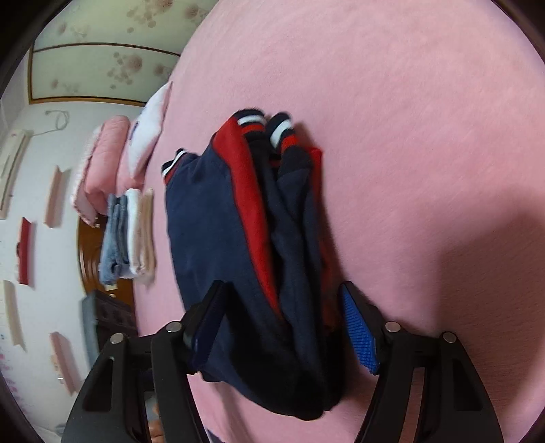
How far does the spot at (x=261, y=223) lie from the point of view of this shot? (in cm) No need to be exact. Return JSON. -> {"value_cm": 10}
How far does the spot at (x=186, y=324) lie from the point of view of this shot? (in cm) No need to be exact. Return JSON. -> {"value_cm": 8}
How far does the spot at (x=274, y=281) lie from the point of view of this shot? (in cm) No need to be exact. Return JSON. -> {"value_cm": 10}
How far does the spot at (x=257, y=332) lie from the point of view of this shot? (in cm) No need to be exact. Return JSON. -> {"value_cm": 10}
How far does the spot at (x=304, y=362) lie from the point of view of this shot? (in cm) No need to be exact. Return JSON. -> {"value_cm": 9}
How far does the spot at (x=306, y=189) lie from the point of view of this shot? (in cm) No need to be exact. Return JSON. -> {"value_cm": 11}
